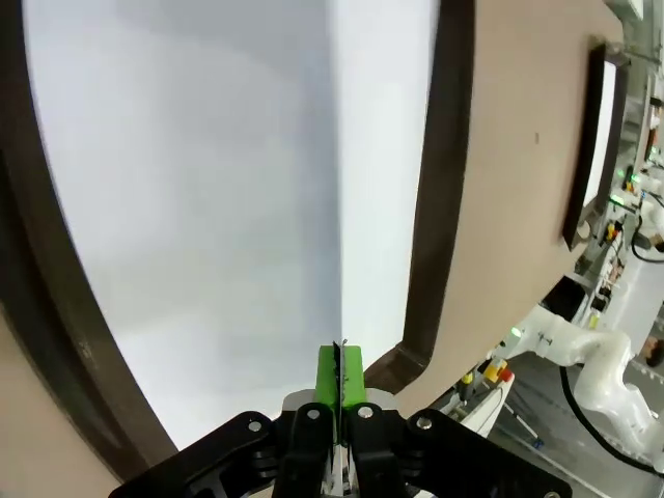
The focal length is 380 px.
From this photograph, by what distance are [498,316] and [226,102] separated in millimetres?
516

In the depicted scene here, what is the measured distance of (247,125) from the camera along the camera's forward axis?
17.2 cm

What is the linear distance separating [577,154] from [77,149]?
0.669m

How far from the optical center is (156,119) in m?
0.144

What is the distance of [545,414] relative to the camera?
320.6cm

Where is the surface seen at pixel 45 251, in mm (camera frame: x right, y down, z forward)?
(-125, 1, 131)

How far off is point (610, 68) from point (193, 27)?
78.0 cm

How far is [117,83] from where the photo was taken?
0.415ft

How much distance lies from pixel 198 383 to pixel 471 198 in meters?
0.284

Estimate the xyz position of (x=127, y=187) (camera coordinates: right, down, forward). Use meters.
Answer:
(-0.089, -0.028, 0.147)

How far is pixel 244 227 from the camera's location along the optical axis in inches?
7.67

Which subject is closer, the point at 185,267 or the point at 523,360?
the point at 185,267

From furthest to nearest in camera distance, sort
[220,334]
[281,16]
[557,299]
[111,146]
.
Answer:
[557,299]
[220,334]
[281,16]
[111,146]

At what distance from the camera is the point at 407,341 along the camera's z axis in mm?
348

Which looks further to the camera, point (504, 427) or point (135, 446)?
point (504, 427)

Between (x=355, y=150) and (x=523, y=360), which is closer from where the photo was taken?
(x=355, y=150)

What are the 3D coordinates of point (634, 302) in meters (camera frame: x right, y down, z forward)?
(1.984, 0.339, 1.842)

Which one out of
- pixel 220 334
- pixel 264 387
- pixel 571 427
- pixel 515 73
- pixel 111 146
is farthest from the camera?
pixel 571 427

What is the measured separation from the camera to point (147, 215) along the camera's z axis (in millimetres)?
159

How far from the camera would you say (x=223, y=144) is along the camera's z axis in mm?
169

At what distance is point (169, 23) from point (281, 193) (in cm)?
10.7

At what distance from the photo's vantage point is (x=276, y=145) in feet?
0.615

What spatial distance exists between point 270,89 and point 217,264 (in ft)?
0.308
